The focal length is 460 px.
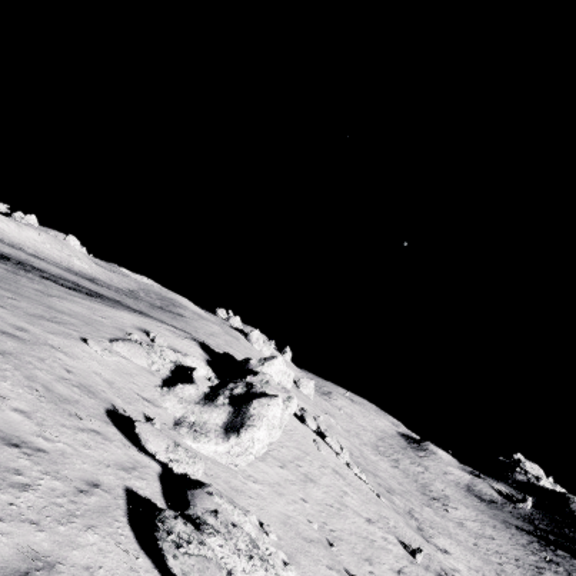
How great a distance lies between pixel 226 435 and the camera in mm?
13671

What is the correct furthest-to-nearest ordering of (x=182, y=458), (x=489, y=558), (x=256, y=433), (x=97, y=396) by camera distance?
(x=489, y=558)
(x=256, y=433)
(x=97, y=396)
(x=182, y=458)

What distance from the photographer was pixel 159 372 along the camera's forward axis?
16.1 meters

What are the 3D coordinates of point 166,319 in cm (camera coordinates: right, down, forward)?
(-1113, 326, 4394)

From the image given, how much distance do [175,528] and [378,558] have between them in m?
11.6

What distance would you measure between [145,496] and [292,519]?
6.76 meters

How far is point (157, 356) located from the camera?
54.9ft

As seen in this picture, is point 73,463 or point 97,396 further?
point 97,396

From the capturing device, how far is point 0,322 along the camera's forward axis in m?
11.8

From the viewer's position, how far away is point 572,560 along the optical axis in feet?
186

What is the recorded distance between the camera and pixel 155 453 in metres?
9.84

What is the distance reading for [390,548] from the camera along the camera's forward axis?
17537 mm

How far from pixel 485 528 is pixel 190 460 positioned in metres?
60.2

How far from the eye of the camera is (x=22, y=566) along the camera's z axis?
5.20 m

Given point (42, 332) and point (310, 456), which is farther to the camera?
point (310, 456)

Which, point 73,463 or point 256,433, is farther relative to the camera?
point 256,433

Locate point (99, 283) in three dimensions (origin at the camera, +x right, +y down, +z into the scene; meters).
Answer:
(-17.79, -0.06, 45.78)

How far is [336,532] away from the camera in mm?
15307

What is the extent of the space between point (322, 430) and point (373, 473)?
21162 mm

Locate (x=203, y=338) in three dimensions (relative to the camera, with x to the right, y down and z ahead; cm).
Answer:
(-827, 537, 4692)

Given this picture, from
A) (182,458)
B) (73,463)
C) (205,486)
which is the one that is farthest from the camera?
(182,458)

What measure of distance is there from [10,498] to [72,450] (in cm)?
207

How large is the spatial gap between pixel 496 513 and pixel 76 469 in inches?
3178
